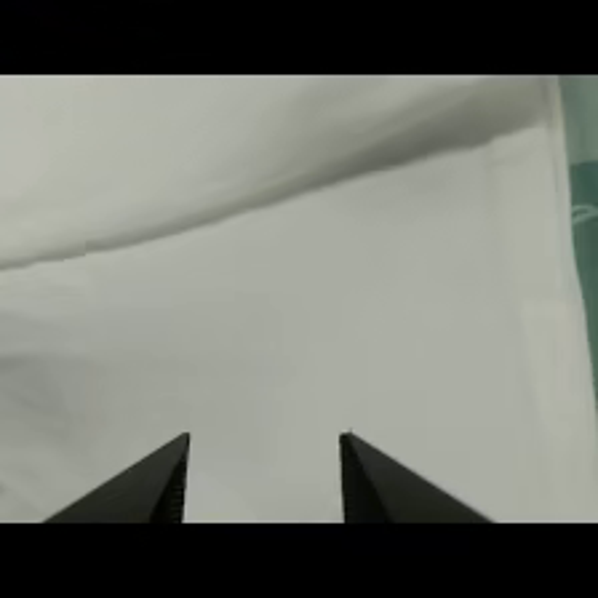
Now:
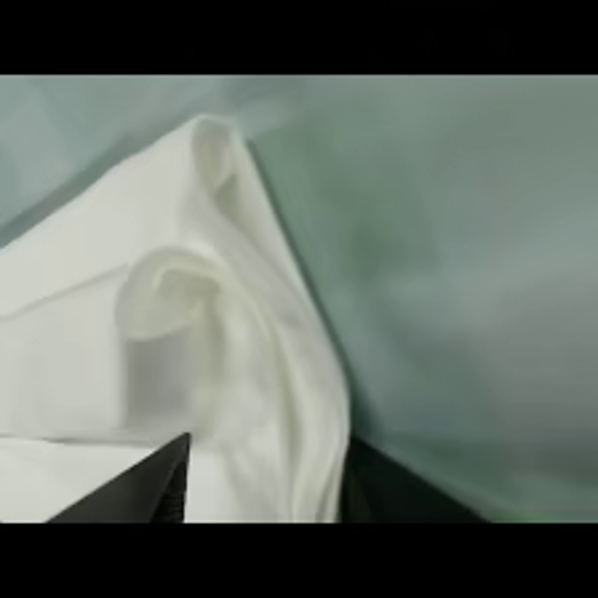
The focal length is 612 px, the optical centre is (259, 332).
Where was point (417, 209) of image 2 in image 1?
out of view
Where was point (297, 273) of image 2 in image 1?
out of view
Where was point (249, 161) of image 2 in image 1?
out of view
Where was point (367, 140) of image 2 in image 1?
out of view
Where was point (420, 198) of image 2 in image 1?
out of view
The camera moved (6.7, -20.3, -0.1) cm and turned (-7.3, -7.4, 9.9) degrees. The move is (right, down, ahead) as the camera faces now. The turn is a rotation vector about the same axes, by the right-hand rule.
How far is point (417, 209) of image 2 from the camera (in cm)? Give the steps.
Match in image 1: out of view, so can't triangulate
Estimated depth: about 13.6 cm
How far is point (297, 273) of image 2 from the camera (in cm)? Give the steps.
Match in image 1: out of view, so can't triangulate
Estimated depth: about 16.6 cm
